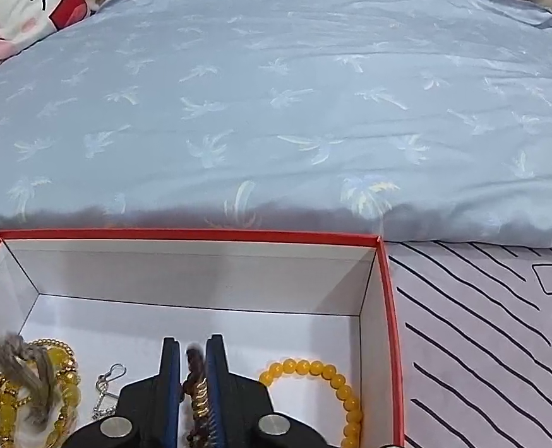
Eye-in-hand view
Operator: Looking at this photo, would you say pixel (168, 183) is nearer to the camera than the striped sheet near (504, 367)?
Robot: no
Operator: In this image, which is closer: pixel (489, 409) or pixel (444, 247)?
Robot: pixel (489, 409)
Operator: Checking: how far is pixel (313, 341) from my camera right now?
Robot: 8.6 in
Operator: How far off is the striped sheet near (504, 367) from pixel (444, 247)?
Robot: 3.8 in
Operator: How far would I have to move to get from pixel (186, 254) to pixel (513, 343) in a straight line?
Robot: 8.2 in
Operator: Let me know whether pixel (186, 254) is farther from the camera than 17 in.
Robot: no
